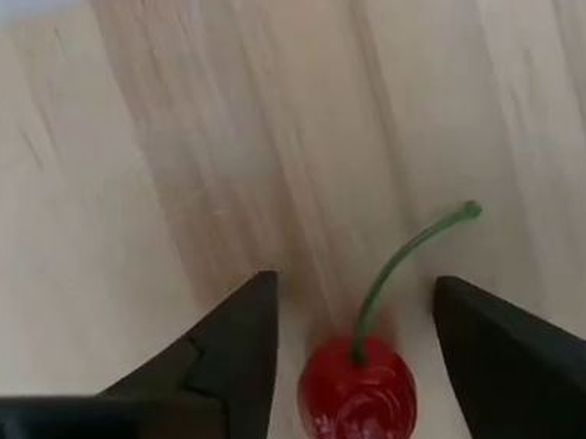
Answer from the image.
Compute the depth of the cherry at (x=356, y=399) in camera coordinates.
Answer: 10 centimetres
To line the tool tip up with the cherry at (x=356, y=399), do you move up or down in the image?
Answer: down
